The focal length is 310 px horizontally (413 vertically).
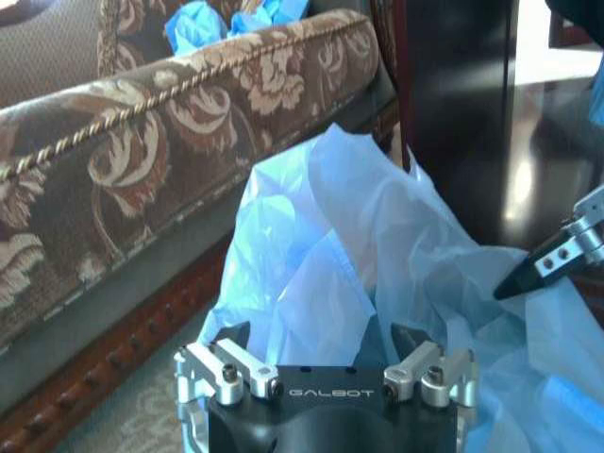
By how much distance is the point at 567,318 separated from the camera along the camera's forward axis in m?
0.21

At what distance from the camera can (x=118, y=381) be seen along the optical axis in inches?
23.01

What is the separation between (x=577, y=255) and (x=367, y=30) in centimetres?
97.8

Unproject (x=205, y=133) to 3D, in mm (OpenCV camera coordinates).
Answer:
(-199, -141, 603)

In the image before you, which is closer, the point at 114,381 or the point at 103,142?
the point at 103,142

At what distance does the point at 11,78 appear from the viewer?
1.01 m

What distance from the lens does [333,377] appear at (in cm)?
13.6

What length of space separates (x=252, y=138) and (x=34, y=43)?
0.99 m

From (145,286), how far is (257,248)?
0.48m

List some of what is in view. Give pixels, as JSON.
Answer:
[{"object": "film", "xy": [359, 255]}]

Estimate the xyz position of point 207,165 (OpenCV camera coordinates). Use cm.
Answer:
(-19.5, -9.4, 60.4)

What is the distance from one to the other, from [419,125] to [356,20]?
520 millimetres

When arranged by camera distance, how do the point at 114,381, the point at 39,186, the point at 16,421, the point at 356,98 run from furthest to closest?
the point at 356,98, the point at 114,381, the point at 16,421, the point at 39,186

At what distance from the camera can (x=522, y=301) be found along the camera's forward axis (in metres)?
0.25

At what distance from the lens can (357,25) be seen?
100.5cm

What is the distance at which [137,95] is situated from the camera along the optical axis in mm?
530

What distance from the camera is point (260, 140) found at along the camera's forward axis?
2.286 ft

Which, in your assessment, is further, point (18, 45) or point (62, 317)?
point (18, 45)
